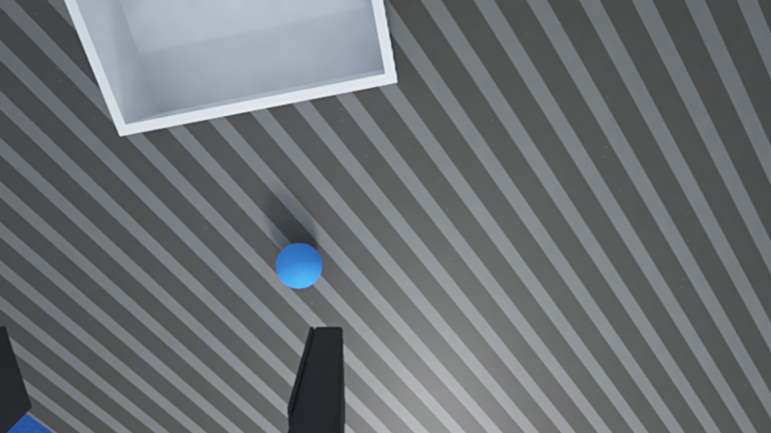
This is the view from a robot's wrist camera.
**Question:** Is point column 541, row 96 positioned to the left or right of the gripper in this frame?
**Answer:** right

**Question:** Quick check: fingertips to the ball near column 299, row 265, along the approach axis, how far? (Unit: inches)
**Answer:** 12.6

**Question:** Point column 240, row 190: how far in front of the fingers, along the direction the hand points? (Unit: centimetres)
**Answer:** 36.0

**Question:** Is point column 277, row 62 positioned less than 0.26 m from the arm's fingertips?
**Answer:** No.

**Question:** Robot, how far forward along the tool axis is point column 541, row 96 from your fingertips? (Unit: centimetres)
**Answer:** 35.7

